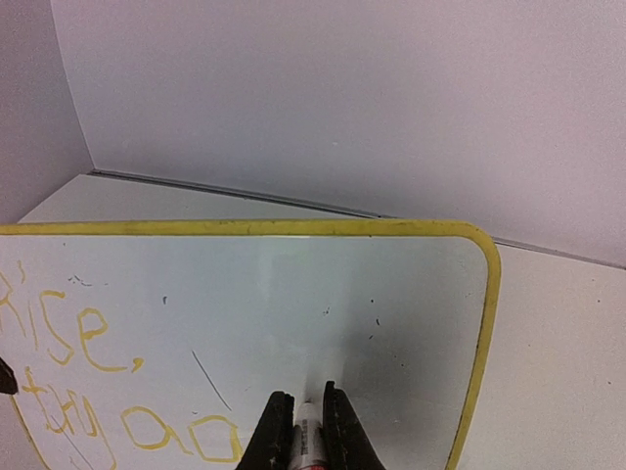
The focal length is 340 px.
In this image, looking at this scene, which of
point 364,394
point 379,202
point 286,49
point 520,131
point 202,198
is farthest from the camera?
point 202,198

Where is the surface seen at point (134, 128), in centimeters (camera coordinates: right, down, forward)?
(-34.3, -21.5, 59.2)

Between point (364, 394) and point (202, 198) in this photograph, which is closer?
point (364, 394)

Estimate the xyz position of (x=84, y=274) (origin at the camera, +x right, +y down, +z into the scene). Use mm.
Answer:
(-106, 18, 137)

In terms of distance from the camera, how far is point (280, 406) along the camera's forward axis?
0.081 metres

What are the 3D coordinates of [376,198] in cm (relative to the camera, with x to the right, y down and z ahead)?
(10.4, -5.6, 49.2)

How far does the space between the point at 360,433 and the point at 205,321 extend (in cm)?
8.5

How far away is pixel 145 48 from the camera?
46.8cm

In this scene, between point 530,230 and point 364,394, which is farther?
point 530,230

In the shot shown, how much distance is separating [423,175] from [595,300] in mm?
292

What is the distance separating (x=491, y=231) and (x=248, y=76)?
0.420 meters

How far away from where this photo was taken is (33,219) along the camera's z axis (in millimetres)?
523

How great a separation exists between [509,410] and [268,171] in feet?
1.529

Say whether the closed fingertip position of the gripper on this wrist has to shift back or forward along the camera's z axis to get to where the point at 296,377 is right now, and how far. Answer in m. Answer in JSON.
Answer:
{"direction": "forward", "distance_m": 0.039}

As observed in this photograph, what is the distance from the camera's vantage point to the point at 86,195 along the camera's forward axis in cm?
57.8

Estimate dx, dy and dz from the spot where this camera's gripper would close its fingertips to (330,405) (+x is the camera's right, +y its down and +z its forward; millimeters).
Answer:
(4, -6, -12)

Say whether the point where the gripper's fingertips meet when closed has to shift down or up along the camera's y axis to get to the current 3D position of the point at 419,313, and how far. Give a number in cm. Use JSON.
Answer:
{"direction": "up", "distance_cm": 2.1}

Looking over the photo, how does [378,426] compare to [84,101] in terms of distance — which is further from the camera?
[84,101]

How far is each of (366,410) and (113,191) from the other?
620mm

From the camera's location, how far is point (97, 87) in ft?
1.840

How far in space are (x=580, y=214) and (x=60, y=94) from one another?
1.016 metres

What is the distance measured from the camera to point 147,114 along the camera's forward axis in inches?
21.90

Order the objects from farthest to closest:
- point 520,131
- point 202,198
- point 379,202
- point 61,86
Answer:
point 61,86
point 202,198
point 379,202
point 520,131

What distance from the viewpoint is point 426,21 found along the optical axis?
0.313 m

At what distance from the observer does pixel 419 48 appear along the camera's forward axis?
1.111 ft

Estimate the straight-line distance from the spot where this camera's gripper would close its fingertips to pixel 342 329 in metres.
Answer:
0.039

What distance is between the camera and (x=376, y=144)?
17.30 inches
